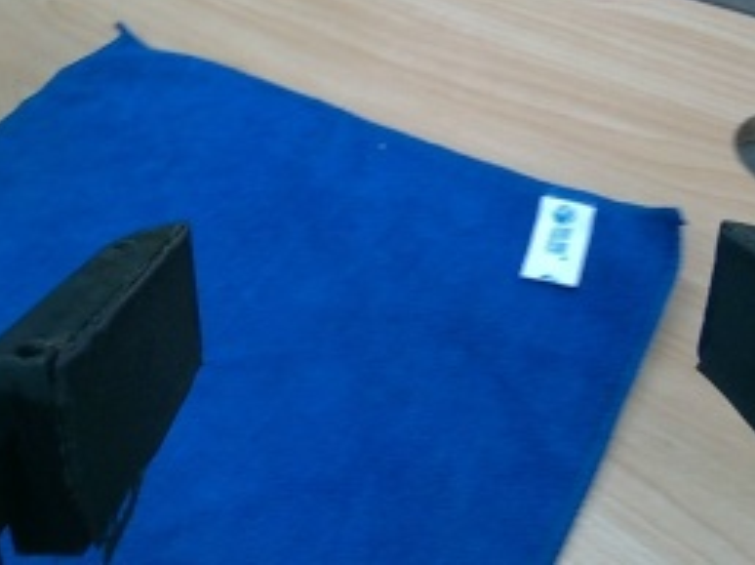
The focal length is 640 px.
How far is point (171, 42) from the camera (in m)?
0.339
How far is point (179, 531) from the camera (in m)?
0.189
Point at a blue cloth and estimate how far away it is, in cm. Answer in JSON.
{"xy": [390, 428], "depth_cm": 20.3}
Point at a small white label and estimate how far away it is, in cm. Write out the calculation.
Pixel: (560, 241)
Edge pixels: (530, 234), (587, 248)
Size in the image = sqrt((587 - 530)^2 + (248 - 234)^2) = 59 px
Real size: about 2.1 cm
Depth = focal length * real size / size in the image = 640 * 2.1 / 59 = 22.8 cm
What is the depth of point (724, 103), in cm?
28.6
